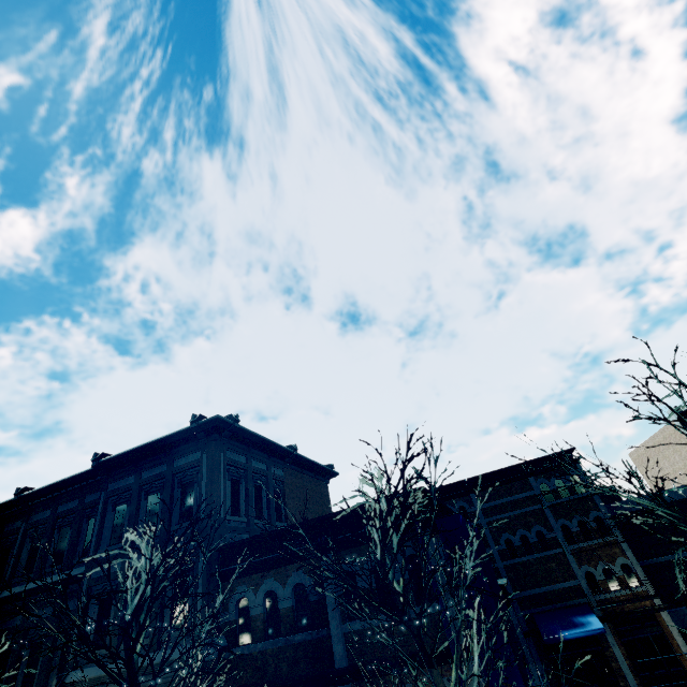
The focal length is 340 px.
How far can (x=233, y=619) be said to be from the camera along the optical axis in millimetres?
10305

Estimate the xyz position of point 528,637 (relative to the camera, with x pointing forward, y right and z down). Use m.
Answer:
(19.52, 10.52, 16.68)

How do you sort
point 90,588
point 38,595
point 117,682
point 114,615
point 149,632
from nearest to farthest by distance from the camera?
1. point 117,682
2. point 149,632
3. point 114,615
4. point 90,588
5. point 38,595

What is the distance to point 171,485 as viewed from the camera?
13016 mm

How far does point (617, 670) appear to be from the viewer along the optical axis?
58.5 feet

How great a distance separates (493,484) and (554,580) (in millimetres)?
5884

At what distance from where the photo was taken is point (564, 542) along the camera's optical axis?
2094 centimetres

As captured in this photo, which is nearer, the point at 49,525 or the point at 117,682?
the point at 117,682

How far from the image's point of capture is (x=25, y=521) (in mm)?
15414

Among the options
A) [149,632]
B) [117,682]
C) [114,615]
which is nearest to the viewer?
[117,682]

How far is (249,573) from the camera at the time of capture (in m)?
10.8

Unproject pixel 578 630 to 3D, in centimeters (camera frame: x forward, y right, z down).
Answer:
(1775, 1212, 1484)

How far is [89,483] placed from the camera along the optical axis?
14977 mm

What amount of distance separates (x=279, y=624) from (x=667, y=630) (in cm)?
2142

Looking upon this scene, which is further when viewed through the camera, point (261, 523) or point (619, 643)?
point (619, 643)

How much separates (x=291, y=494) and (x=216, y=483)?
18.6ft

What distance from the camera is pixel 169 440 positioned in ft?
44.5

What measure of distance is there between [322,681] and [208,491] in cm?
647

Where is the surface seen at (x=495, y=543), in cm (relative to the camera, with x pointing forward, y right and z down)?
(2230, 986, 1299)

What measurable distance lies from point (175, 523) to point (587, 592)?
21.5 m

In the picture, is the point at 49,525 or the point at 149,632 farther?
the point at 49,525

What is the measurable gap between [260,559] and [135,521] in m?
5.68

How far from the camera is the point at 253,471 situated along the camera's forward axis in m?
14.9
